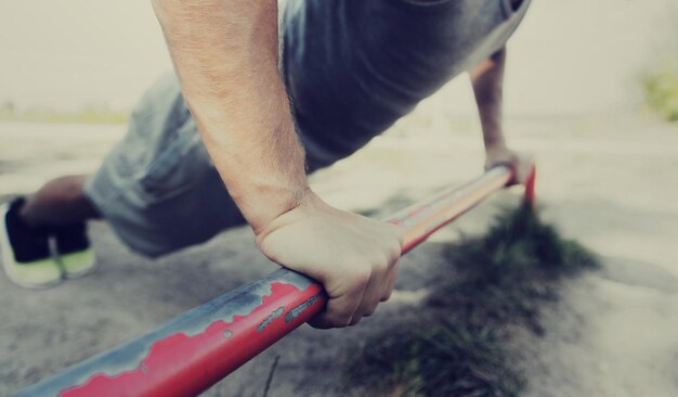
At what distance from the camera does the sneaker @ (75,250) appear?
1.278 meters
